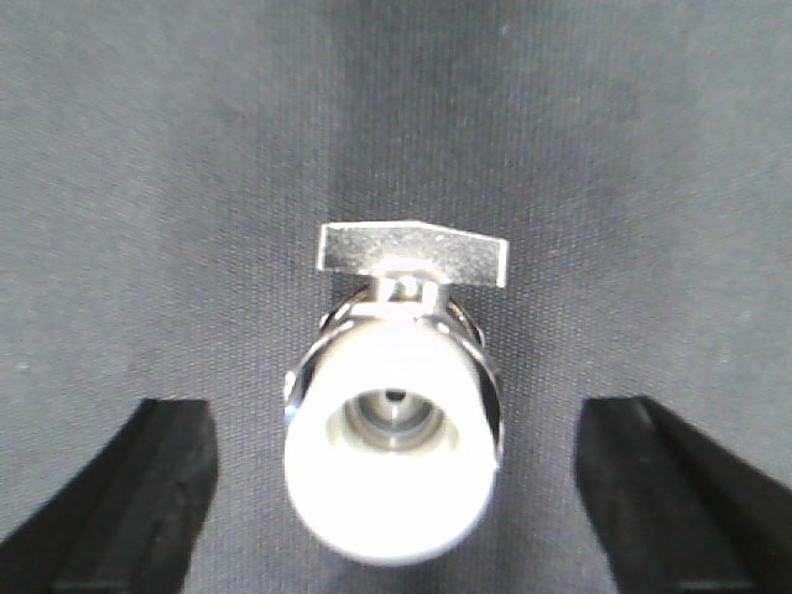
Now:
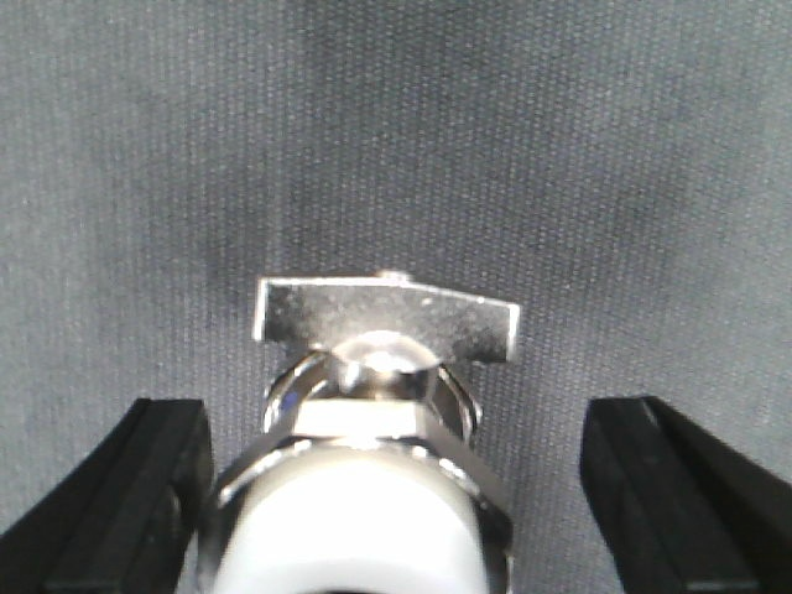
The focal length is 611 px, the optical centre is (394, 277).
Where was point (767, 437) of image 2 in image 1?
[726, 375]
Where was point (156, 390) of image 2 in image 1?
[229, 342]
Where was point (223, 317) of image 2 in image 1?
[282, 282]
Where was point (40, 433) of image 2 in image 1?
[136, 379]
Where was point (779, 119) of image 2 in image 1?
[713, 114]
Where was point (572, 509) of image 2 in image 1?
[565, 439]
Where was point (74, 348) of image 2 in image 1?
[166, 309]
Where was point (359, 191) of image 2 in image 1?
[387, 179]
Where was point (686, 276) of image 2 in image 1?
[648, 241]
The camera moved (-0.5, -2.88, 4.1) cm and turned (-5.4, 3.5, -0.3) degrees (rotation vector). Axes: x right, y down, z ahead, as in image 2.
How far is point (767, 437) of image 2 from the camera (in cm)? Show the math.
Same point in image 1: (726, 375)
Lens distortion: small
Corrected for the turn = (726, 375) rotated by (5.4, -3.5, 0.3) degrees = (676, 316)
Shift in y = 316 - 437 = -121 px
Pixels from centre = 316 - 277 = 39 px
Depth = (focal length × move down - pixels from centre × move ahead) / shift = (611 × (-2.88) - 39 × 4.1) / (-121) = (-1759.68 - 159.9) / (-121) = -1919.58 / (-121) = 15.9 cm
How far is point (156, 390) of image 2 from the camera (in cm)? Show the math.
Same point in image 1: (229, 342)
Lens distortion: small
Corrected for the turn = (229, 342) rotated by (5.4, -3.5, 0.3) degrees = (189, 284)
Shift in y = 284 - 390 = -106 px
Pixels from centre = 284 - 277 = 7 px
Depth = (focal length × move down - pixels from centre × move ahead) / shift = (611 × (-2.88) - 7 × 4.1) / (-106) = (-1759.68 - 28.7) / (-106) = -1788.38 / (-106) = 16.9 cm
